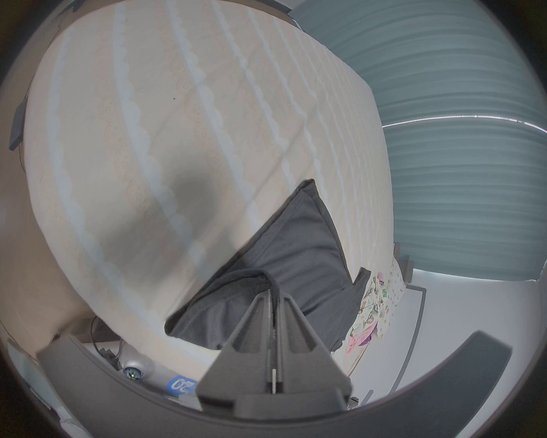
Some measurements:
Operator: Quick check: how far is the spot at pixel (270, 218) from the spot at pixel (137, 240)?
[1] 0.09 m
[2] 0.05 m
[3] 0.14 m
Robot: 3
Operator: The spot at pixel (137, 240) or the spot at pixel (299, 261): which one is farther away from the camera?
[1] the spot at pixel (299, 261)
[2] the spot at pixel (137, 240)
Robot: 1
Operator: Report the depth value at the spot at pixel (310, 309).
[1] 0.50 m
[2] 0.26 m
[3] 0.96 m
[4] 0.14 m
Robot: 2
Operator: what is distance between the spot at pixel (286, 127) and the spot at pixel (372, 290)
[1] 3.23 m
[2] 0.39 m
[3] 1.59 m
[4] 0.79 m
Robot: 4
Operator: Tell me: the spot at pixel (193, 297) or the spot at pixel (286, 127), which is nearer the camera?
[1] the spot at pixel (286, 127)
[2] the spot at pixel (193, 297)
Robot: 2
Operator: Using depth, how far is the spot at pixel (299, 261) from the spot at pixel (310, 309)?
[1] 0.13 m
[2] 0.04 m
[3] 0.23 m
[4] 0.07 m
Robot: 1
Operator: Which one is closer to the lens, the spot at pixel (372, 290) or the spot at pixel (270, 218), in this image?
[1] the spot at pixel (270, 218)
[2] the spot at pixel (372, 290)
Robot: 1
